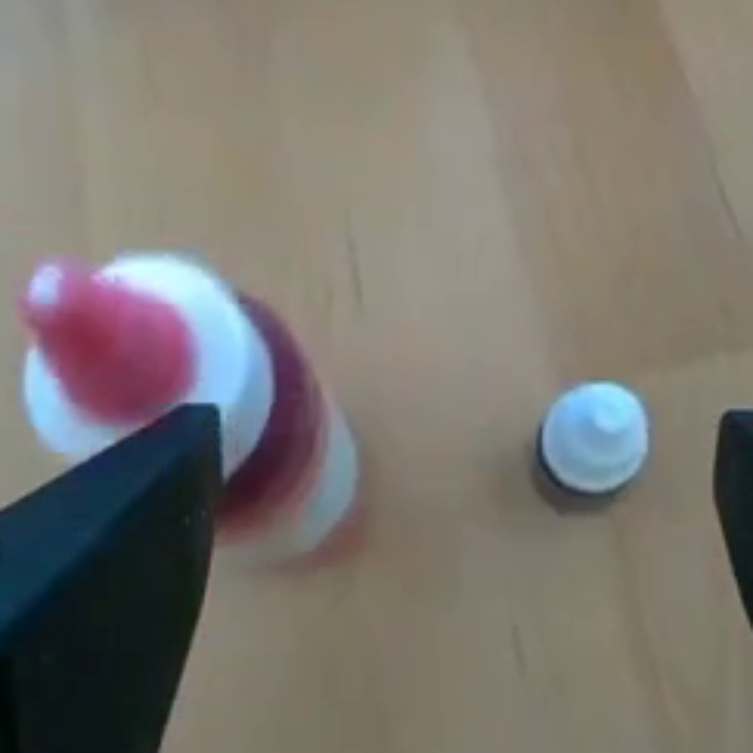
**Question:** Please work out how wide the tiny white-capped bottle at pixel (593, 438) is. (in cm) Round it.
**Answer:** Somewhere near 2 cm.

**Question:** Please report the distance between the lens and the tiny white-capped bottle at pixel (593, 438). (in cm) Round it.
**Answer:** Somewhere near 16 cm.

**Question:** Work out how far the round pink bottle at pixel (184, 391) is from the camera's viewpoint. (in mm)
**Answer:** Looks like 112 mm.

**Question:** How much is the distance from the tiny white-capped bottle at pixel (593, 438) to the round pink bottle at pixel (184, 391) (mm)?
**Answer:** roughly 78 mm

